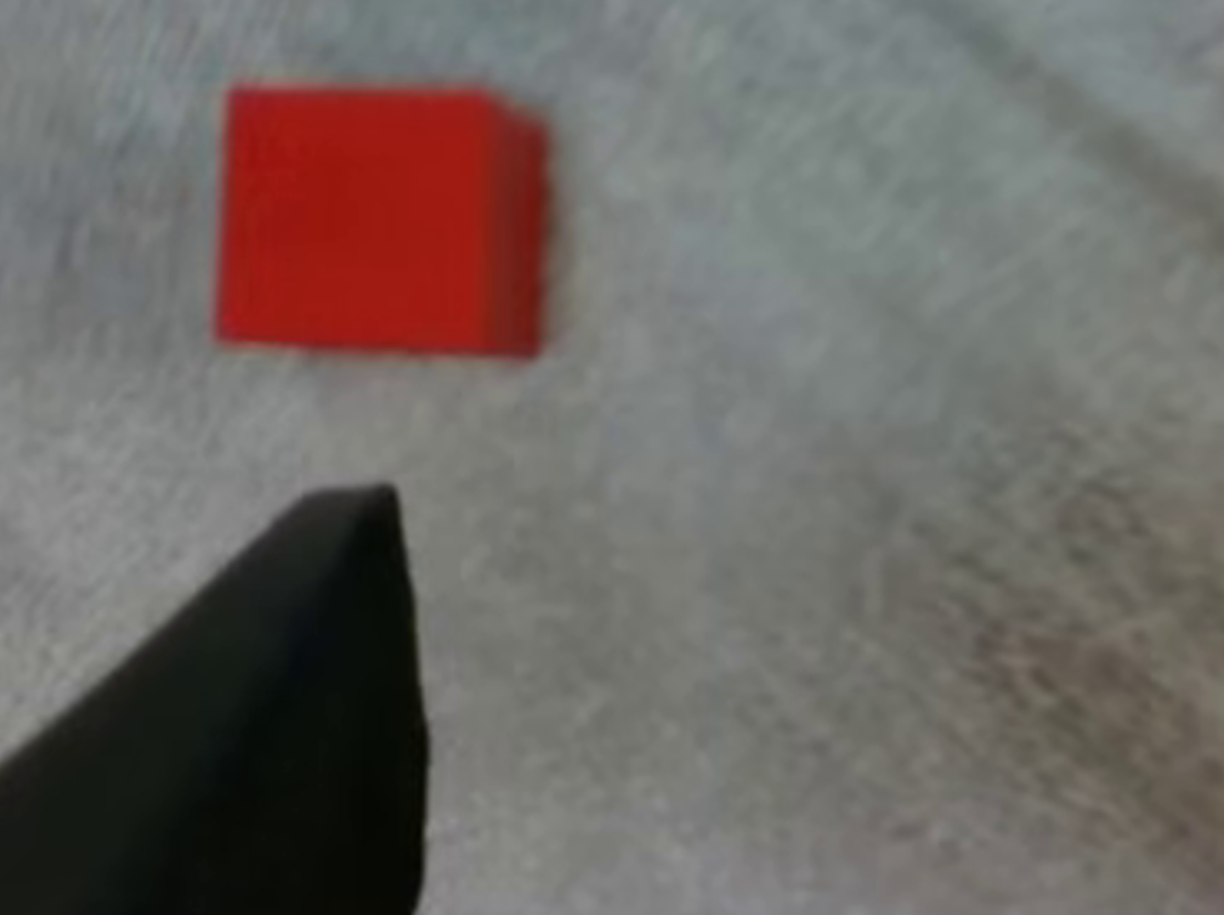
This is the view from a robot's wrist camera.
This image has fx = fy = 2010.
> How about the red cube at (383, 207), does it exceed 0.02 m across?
yes
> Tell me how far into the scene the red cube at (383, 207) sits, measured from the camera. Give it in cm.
30.7 cm
